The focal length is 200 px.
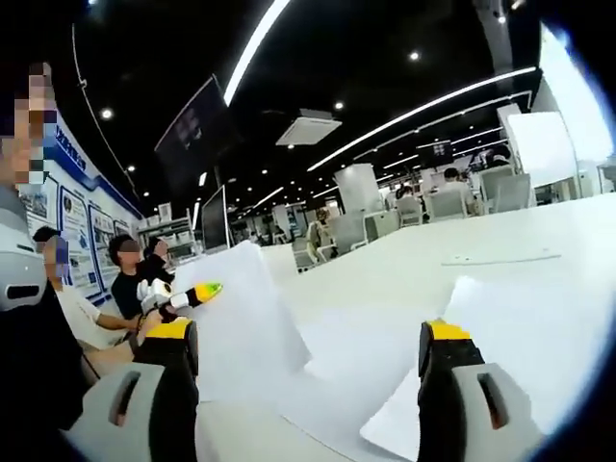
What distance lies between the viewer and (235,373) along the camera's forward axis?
0.203 m

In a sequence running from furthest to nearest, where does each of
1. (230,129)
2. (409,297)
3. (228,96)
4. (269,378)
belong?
(228,96) → (230,129) → (409,297) → (269,378)

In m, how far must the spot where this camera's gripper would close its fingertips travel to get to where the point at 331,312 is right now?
0.238

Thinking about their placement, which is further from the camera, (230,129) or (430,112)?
(430,112)

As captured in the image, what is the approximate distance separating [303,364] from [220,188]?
72.6cm

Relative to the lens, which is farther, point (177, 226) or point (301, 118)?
point (177, 226)

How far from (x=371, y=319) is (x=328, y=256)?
2313mm

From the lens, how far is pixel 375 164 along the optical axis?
578.2cm

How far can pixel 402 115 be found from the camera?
3.423m

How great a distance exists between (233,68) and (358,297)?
87.72 inches

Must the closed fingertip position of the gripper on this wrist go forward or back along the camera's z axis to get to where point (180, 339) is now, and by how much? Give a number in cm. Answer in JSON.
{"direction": "back", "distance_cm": 5.2}

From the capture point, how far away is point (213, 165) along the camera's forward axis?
2.473ft

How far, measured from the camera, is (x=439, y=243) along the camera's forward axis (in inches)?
21.42

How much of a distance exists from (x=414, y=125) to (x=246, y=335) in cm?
580.1

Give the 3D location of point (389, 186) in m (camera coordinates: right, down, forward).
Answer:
(2.425, -1.429, 5.638)

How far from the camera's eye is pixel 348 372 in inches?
7.06

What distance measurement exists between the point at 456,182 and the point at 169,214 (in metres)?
5.224

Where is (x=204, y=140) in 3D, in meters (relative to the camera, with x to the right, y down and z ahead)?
(-0.431, -0.389, 0.696)

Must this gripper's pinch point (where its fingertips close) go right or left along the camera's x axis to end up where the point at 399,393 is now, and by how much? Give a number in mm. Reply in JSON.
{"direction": "right", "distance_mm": 70}

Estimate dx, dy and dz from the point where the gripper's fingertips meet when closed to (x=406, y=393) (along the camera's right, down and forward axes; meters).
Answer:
(0.076, 0.086, -0.006)

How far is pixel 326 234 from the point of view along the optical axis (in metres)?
2.762

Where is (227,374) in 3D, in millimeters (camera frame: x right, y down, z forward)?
(-106, 184, 202)

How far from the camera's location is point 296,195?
5.360 meters

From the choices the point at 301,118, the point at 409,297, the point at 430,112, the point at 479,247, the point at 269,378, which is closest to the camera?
the point at 269,378

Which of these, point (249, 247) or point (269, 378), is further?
point (249, 247)

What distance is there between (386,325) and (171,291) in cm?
39.3

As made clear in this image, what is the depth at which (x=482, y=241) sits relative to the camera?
406mm
